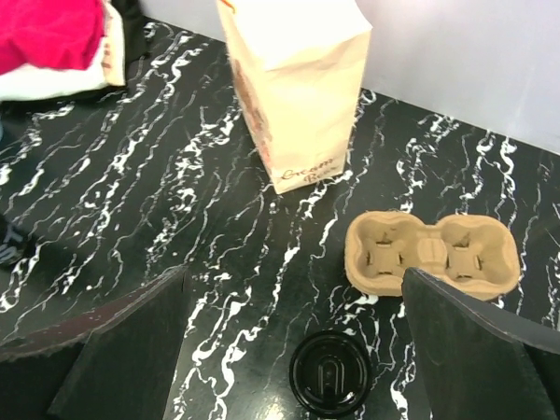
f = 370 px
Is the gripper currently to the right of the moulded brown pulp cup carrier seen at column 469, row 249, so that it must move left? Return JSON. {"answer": false}
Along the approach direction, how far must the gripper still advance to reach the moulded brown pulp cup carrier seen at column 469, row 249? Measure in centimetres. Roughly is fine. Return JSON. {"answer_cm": 22}
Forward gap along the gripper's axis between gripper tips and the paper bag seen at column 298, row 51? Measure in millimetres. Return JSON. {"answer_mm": 260}
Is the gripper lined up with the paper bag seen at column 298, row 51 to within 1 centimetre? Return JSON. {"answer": false}
